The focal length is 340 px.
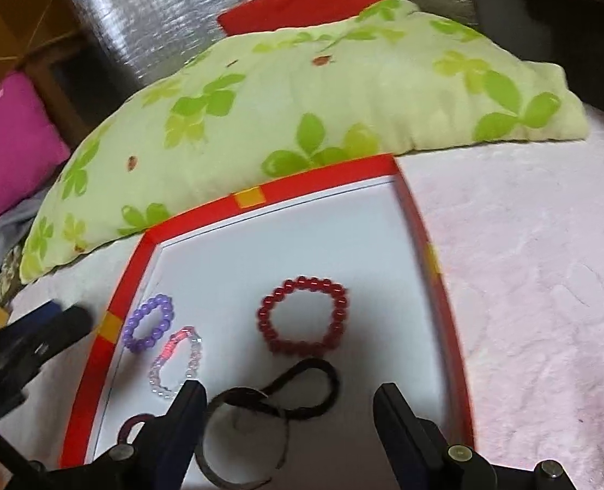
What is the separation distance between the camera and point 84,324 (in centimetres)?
15.6

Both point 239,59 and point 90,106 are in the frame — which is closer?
point 239,59

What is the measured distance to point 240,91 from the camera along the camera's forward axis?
0.351 m

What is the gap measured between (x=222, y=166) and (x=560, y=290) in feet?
1.076

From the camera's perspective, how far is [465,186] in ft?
0.894

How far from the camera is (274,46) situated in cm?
48.3

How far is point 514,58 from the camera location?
29.0 cm

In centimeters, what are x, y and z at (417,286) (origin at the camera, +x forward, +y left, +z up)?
(20.7, -7.5, -2.5)

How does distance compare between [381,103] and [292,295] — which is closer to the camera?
[292,295]

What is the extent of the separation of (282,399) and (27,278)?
22.65 inches

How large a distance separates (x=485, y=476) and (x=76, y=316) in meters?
0.196

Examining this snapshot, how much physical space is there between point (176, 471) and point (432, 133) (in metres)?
0.334

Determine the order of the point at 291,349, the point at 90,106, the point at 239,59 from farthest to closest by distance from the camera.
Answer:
the point at 90,106
the point at 239,59
the point at 291,349

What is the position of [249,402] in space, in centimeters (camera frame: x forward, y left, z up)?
(18.1, 3.1, -9.3)

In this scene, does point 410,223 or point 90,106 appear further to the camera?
point 90,106

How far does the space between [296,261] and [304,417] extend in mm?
123

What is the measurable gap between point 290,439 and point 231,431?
39 millimetres

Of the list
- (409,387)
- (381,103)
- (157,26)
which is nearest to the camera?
(409,387)

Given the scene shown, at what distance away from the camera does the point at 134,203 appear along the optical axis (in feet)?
1.233

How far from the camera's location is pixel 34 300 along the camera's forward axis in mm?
431

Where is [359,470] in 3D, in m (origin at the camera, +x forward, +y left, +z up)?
(0.138, -0.030, -0.111)

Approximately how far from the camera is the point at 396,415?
87 millimetres

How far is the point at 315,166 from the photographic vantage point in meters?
0.334
